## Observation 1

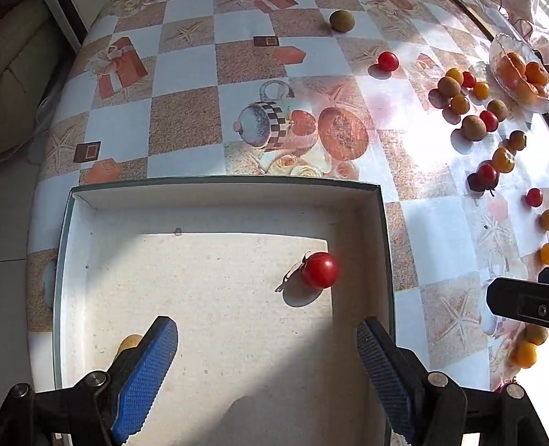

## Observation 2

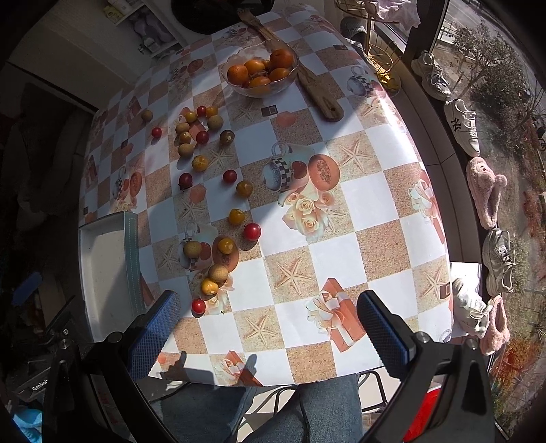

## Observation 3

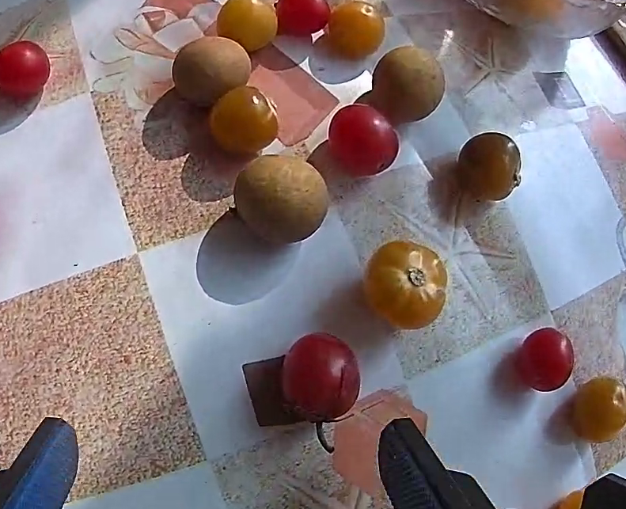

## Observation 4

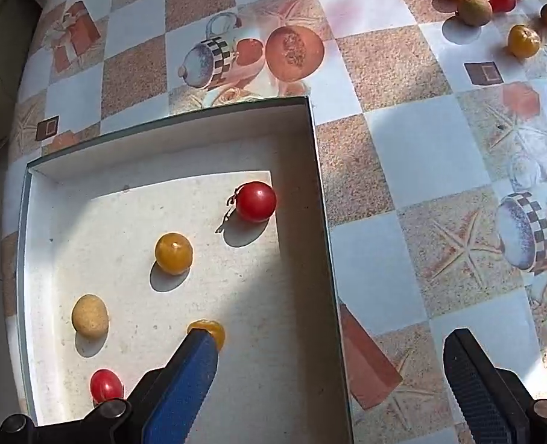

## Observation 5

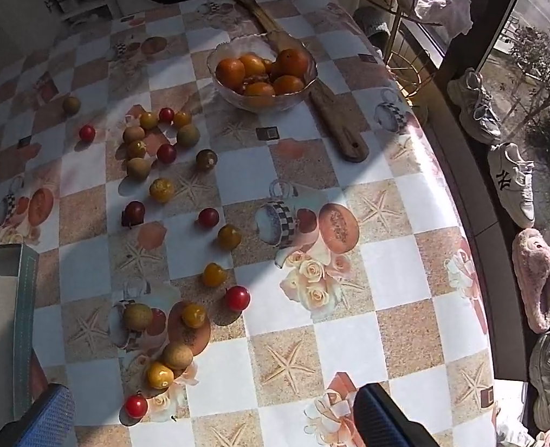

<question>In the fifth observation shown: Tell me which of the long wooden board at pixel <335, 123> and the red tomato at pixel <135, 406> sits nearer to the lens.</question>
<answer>The red tomato</answer>
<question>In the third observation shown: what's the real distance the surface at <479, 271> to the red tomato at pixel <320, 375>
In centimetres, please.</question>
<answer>7.2 cm</answer>
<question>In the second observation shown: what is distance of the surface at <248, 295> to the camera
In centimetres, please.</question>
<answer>27.8 cm</answer>
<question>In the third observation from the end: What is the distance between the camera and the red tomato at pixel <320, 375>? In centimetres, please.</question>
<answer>12.3 cm</answer>
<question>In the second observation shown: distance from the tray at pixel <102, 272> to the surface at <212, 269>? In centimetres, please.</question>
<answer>31.1 cm</answer>
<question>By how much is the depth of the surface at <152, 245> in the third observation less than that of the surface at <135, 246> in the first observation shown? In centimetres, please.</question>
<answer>4.5 cm</answer>
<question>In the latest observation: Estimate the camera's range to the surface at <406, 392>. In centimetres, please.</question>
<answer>26.9 cm</answer>
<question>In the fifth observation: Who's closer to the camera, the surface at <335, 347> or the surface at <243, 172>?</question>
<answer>The surface at <335, 347></answer>
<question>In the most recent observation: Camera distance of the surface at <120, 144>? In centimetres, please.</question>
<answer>37.1 cm</answer>
